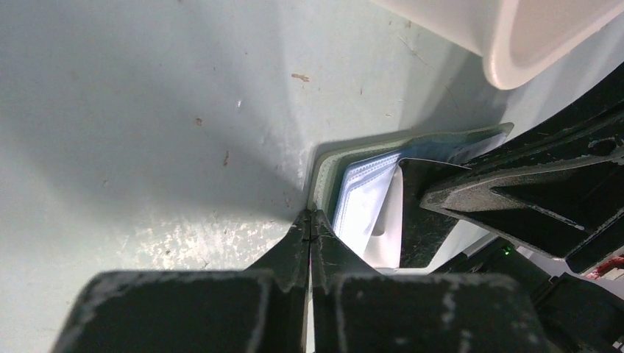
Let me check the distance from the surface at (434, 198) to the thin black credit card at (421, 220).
About 1.0 inches
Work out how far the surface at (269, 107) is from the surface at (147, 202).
About 2.0 inches
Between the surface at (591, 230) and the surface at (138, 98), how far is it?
About 7.9 inches
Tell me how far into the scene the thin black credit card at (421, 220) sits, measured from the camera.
About 7.7 inches
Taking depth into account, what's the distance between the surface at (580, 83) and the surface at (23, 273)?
About 14.7 inches
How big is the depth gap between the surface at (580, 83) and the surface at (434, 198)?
About 3.7 inches
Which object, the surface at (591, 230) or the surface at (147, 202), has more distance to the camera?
The surface at (591, 230)
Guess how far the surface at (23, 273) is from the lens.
About 3.6 inches
